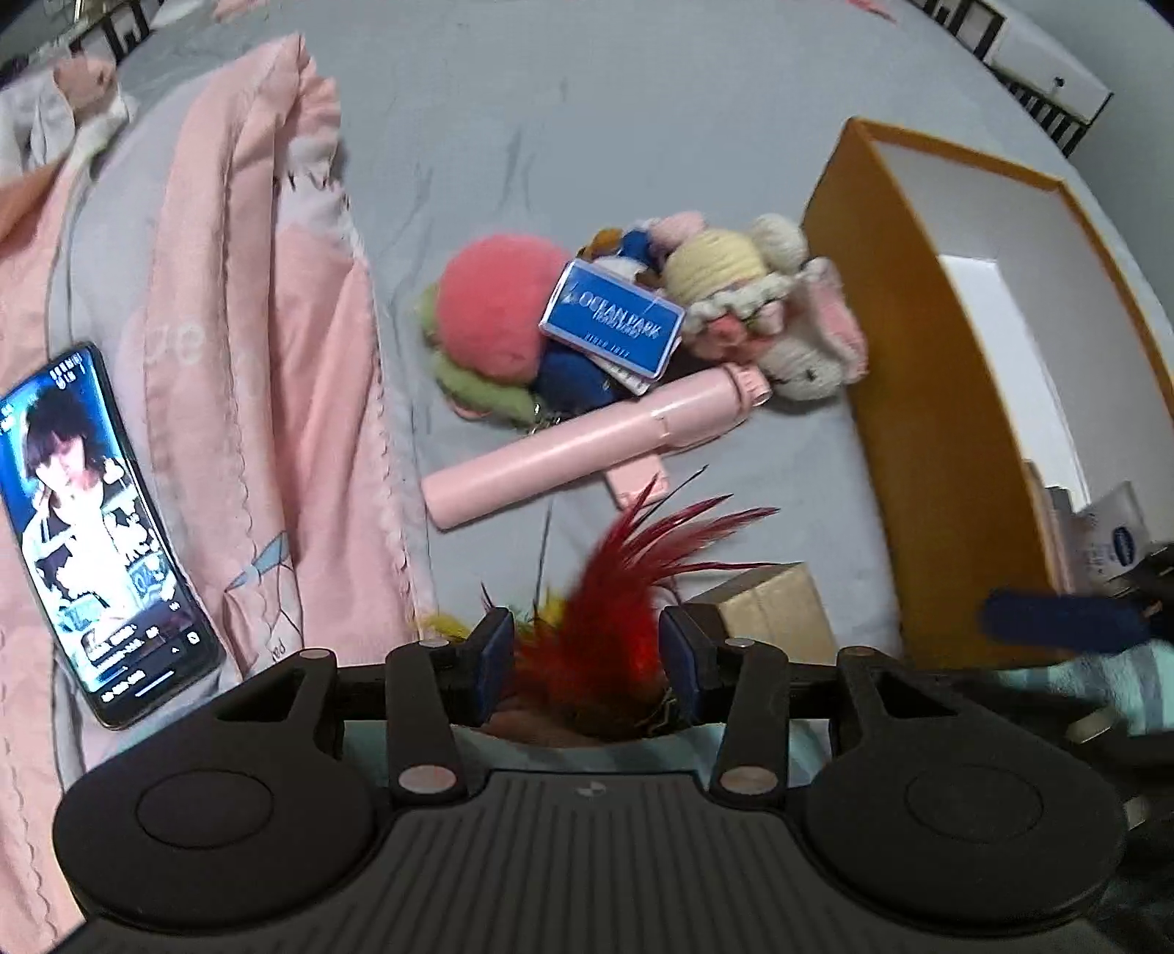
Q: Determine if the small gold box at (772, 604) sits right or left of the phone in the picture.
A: Right.
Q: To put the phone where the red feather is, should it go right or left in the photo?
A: Right.
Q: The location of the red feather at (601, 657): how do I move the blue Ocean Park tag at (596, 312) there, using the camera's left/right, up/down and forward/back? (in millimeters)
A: Right: 1 millimetre, down: 146 millimetres and back: 22 millimetres.
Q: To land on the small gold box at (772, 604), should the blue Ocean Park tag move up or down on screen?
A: Down.
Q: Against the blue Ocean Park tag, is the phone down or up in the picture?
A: Down.
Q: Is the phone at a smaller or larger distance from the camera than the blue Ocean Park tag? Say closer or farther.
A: Closer.
